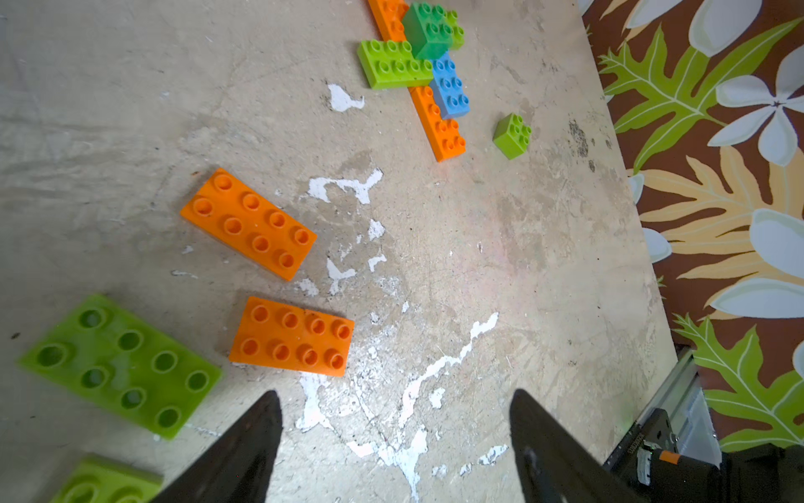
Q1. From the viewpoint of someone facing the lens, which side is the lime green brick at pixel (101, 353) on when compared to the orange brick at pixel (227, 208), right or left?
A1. Right

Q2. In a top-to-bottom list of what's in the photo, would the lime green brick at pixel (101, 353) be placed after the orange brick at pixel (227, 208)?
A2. Yes

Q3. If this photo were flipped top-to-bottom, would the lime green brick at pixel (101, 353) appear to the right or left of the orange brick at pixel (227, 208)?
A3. Left

